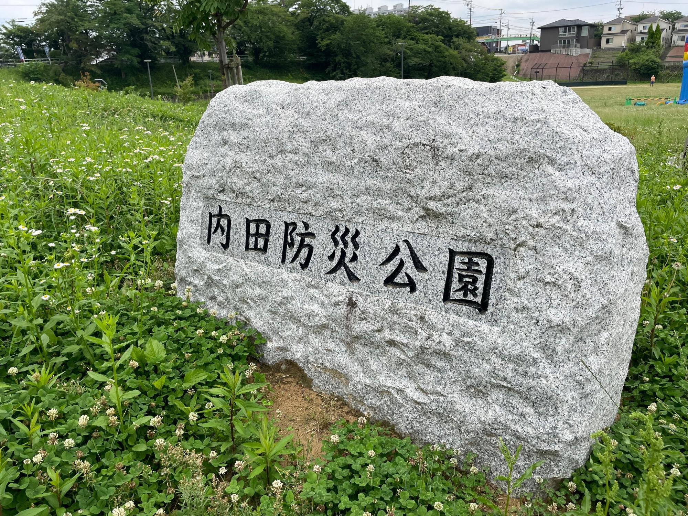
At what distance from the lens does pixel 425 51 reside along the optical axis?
147 feet

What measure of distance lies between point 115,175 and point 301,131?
9.40ft

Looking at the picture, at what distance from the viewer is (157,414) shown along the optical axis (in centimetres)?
253

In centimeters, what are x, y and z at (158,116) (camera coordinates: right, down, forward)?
(-428, -325, 1052)

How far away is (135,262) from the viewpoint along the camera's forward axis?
151 inches

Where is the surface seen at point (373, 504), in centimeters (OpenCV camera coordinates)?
(14, 114, 210)

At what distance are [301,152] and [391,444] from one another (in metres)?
1.80

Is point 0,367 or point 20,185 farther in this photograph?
point 20,185

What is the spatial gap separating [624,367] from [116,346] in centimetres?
275

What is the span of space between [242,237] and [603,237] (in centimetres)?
224

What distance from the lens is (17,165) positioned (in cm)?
475

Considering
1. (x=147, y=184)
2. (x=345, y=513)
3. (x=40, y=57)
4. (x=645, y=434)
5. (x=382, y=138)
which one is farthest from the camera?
(x=40, y=57)

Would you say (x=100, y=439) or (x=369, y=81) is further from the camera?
(x=369, y=81)

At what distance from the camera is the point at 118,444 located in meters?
2.33

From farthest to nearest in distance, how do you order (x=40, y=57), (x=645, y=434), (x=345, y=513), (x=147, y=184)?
(x=40, y=57) > (x=147, y=184) > (x=345, y=513) > (x=645, y=434)

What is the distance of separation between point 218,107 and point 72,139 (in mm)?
3967

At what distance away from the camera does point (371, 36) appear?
1640 inches

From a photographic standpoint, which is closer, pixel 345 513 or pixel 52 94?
pixel 345 513

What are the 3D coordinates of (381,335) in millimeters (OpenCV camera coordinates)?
(215, 444, 2615)

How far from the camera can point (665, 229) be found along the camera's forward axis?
146 inches

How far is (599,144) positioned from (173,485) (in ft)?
8.54

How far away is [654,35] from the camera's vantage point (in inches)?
1762

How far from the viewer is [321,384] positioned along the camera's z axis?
115 inches
